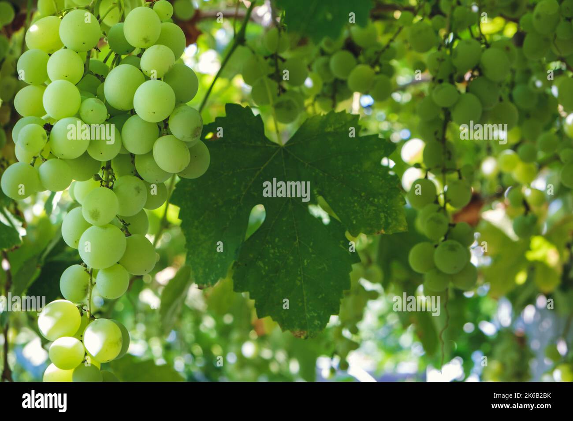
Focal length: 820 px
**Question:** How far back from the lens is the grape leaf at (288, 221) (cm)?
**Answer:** Approximately 40.5 centimetres

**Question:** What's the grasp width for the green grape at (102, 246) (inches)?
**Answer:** Approximately 0.7 inches

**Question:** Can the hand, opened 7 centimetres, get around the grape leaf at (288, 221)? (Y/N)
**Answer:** N

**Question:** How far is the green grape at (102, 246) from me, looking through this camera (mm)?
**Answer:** Approximately 311 millimetres

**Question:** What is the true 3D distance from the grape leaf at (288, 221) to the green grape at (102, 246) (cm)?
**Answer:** Approximately 11.8 centimetres

